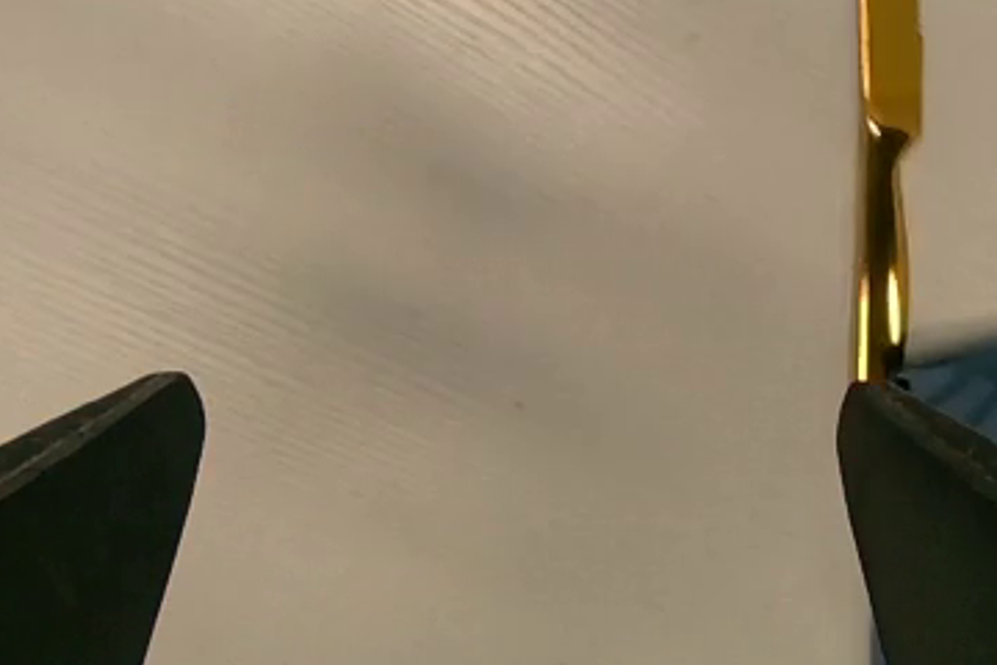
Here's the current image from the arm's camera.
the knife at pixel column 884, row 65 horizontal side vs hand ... right
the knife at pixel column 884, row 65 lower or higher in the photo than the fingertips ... higher
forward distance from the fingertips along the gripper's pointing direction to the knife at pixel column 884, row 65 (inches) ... 7.0
